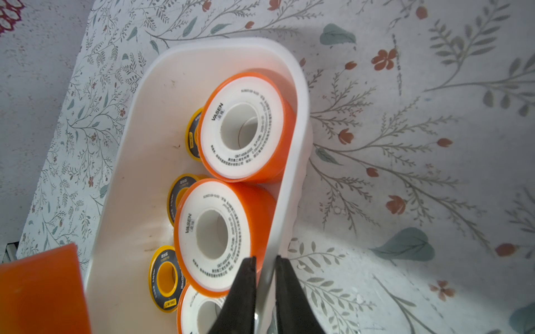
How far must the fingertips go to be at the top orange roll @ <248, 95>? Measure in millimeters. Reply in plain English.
Distance from the claw tips to the top orange roll @ <248, 95> is estimated at 102 millimeters.
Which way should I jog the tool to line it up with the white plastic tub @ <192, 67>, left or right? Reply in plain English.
With respect to the fingers, the white plastic tub @ <192, 67> is located on the left.
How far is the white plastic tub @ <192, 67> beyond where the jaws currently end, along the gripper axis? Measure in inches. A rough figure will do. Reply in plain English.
Along the tool axis, the white plastic tub @ <192, 67> sits beyond the tool tip by 4 inches.
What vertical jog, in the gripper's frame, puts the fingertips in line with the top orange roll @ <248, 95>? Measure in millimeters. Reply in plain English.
The up/down move of the end effector in its own frame that lines it up with the top orange roll @ <248, 95> is 69 millimeters up.
